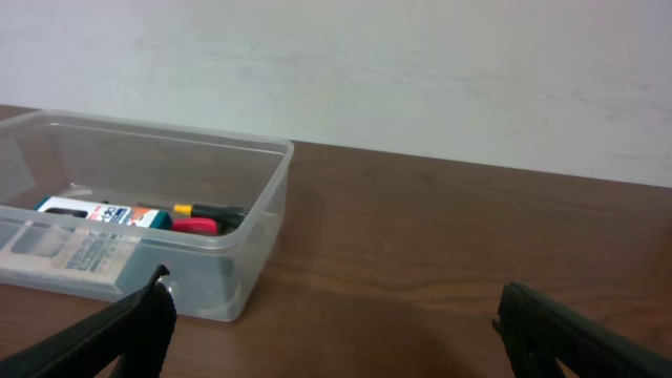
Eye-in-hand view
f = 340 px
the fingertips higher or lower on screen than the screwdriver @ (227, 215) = lower
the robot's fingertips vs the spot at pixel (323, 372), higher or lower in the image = higher
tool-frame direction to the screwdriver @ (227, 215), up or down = down
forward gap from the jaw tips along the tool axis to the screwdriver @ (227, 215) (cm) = 25.5
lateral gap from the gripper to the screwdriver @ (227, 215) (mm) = left: 118
